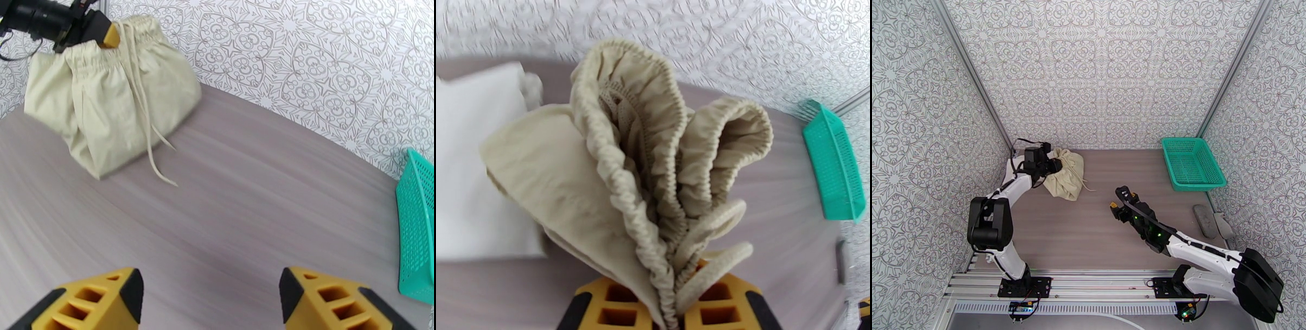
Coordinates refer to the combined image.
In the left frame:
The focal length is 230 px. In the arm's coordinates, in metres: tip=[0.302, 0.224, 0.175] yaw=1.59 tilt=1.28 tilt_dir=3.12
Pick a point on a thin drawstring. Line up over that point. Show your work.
Thin drawstring: at (149, 148)
Spot straight below the gripper: (199, 321)
Offset right in the image ~ -0.091 m
Offset up in the image ~ 0.245 m
Image right, in the arm's axes = (cos(yaw), sin(yaw)) = (cos(1.59), sin(1.59)) = (-0.019, 1.000)
Image up, in the arm's axes = (-sin(yaw), cos(yaw)) = (-1.000, -0.019)
Move = offset right * image right + offset up * image up = -0.091 * (-0.019, 1.000) + 0.245 * (-1.000, -0.019) = (-0.243, -0.096) m
Goal = tip + move = (0.302, 0.224) + (-0.243, -0.096) = (0.059, 0.128) m
Distance to move = sqrt((-0.243)**2 + (-0.096)**2) = 0.261 m
Lined up before moving (within 0.02 m)? 0.261 >= 0.02, so no
